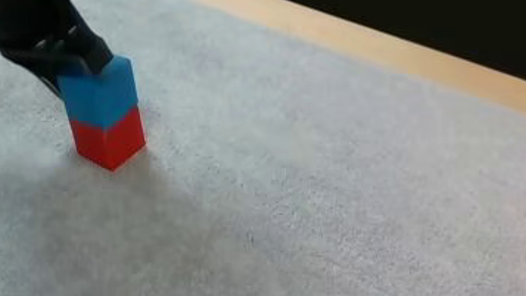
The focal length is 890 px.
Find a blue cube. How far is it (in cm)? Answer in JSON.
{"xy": [99, 93], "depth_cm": 62.9}
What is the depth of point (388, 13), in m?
1.002
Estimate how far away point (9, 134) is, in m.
0.730
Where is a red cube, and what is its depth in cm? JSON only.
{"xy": [108, 137], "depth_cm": 65.7}
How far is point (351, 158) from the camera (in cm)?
64.4
